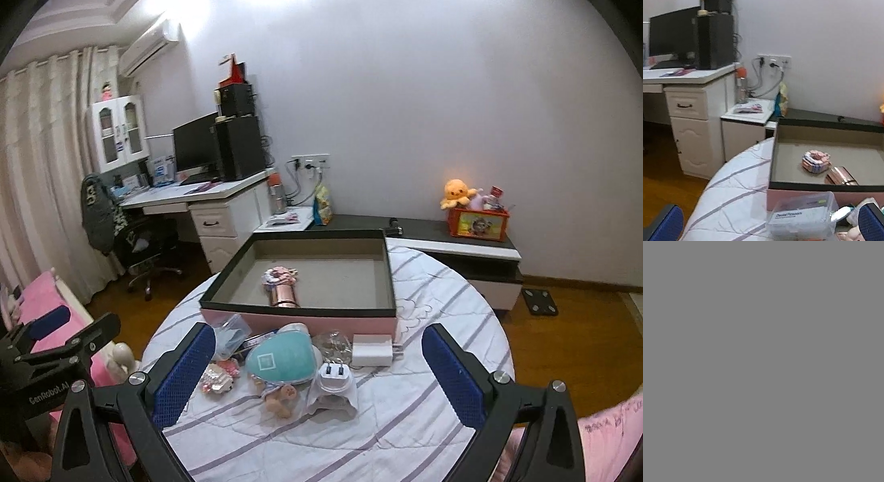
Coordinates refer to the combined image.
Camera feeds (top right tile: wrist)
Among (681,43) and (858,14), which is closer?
(858,14)

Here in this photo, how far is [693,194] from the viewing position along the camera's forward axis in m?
1.277

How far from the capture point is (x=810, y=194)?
11.36 inches

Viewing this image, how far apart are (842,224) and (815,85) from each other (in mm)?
1293

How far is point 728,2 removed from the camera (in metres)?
1.274

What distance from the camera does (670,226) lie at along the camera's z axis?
0.282ft

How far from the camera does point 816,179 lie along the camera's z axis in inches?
14.77

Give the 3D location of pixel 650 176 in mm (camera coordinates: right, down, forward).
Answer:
(-866, 404, 1409)

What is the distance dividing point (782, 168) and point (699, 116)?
2.995 feet

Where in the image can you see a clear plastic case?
(803, 217)

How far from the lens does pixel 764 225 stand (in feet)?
0.916

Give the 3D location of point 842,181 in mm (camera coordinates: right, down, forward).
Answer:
(126, 94, 309)

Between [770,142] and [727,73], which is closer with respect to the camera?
[770,142]

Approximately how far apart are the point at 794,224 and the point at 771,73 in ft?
4.488

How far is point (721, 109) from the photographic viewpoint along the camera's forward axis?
1.345m

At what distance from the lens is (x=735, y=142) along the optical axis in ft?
4.558

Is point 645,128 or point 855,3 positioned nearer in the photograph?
point 855,3

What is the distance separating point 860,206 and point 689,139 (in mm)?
1211
